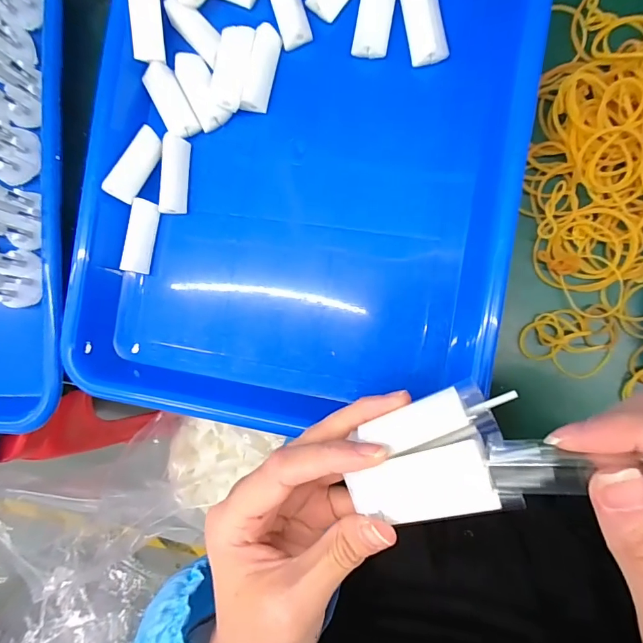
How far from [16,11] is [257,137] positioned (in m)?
0.198

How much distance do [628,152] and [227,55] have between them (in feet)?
0.763

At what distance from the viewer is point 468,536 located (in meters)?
0.275

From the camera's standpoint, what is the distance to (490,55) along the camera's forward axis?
0.222 metres

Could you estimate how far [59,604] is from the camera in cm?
95.1

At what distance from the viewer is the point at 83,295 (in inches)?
9.89

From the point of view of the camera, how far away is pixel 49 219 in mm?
261

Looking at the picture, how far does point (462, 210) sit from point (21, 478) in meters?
0.845

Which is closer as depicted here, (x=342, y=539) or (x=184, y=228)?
(x=342, y=539)

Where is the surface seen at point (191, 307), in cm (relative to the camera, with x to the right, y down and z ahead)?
(-8.3, -0.9, 26.0)

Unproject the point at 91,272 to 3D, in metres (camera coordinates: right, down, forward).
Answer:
(-0.143, -0.030, 0.254)

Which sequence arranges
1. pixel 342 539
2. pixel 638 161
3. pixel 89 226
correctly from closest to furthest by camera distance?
pixel 342 539
pixel 638 161
pixel 89 226

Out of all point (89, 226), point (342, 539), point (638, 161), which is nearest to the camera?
point (342, 539)

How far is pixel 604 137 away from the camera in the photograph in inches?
8.41

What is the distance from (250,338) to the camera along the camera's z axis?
253mm

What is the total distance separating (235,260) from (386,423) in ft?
0.476

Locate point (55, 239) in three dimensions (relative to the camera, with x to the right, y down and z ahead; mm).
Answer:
(-172, -53, 264)

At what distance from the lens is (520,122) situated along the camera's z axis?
208 millimetres

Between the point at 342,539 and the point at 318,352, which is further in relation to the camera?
the point at 318,352

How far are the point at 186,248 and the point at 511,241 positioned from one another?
0.633ft

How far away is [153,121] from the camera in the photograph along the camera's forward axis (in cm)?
26.2

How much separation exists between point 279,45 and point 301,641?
0.307m
